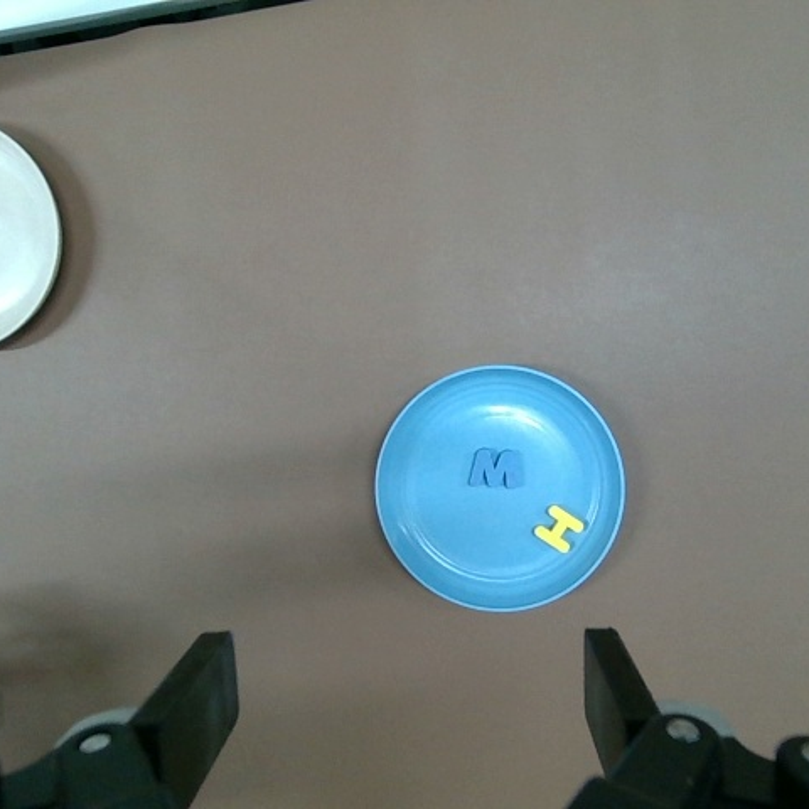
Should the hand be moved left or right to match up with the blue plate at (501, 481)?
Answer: Right
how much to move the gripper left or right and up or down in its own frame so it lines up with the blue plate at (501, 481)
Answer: 0.053 m right / 0.043 m down
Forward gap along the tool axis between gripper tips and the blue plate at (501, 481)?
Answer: 0.365 m
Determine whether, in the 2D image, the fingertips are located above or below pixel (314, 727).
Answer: Above
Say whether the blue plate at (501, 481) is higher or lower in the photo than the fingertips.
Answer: Higher
